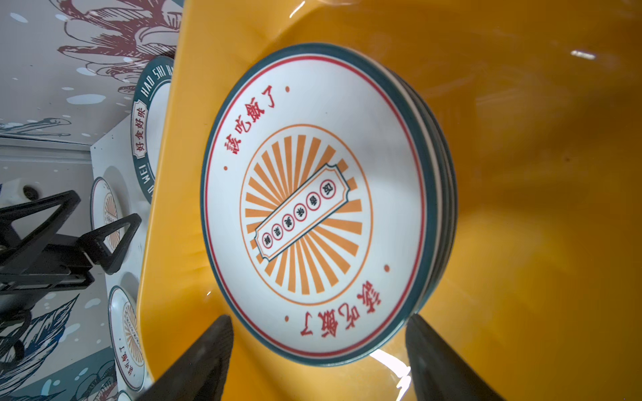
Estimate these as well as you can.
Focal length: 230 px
Prompt: With the sunburst plate at (313, 208) as the goal, is the required motion of the yellow bin at (539, 226) to the left or to the right in the image?
Response: left

Prompt: Which vertical direction in the frame moves the gripper toward the sunburst plate at (313, 208)?
Response: up

Prompt: Would the gripper fingertips overshoot the yellow bin at (539, 226) given a forward move of 1 cm? Answer yes or no.
Response: no

